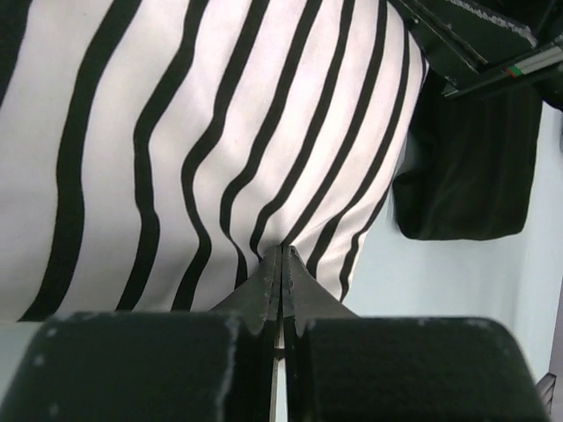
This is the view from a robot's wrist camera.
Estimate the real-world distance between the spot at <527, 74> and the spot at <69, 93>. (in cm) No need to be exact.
18 centimetres
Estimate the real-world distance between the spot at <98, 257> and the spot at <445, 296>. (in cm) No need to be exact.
26 centimetres
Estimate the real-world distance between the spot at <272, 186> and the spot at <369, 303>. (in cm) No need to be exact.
11 centimetres
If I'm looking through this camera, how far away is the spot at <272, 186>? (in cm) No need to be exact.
14 centimetres
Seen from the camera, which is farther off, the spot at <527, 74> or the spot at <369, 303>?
the spot at <369, 303>
